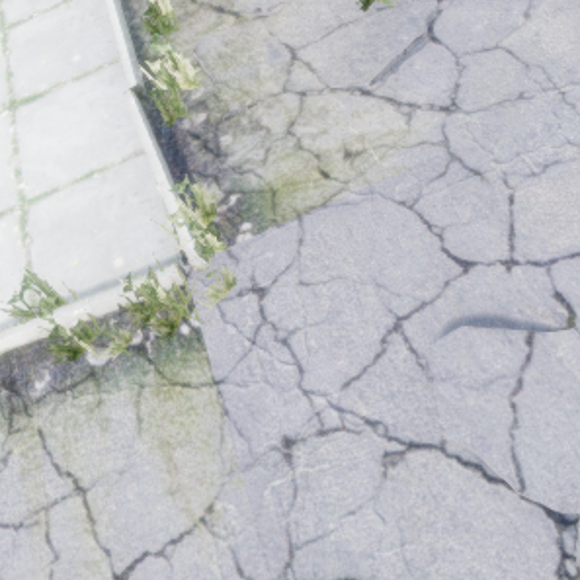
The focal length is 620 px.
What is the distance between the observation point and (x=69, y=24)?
16.2ft

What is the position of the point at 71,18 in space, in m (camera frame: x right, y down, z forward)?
(-1.88, -2.33, 4.97)

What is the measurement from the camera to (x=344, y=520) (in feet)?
10.0

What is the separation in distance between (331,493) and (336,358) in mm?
632

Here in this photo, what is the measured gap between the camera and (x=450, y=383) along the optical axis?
3068 mm

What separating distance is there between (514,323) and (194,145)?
2278 millimetres

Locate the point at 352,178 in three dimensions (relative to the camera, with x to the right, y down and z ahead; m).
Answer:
(0.37, -0.69, 3.73)

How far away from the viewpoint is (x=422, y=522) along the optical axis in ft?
9.79

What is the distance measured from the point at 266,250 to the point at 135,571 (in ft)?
5.67

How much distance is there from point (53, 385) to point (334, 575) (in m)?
1.83

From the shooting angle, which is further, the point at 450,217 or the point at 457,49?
the point at 457,49

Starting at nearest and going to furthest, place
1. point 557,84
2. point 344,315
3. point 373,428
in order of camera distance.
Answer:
point 373,428
point 344,315
point 557,84

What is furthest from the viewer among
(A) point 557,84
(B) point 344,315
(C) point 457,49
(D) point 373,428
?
(C) point 457,49

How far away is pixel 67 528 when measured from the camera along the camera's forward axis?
3.34m

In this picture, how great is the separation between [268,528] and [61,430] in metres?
1.27

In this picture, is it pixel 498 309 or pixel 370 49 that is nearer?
pixel 498 309

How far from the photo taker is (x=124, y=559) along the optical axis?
3.22 metres

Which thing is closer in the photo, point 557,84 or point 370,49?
point 557,84

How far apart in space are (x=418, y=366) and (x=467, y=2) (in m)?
2.52

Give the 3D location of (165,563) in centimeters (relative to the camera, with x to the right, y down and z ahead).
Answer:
(-60, 125, 317)

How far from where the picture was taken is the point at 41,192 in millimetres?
4267

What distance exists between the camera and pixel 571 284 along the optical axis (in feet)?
10.5

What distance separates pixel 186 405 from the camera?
344 centimetres
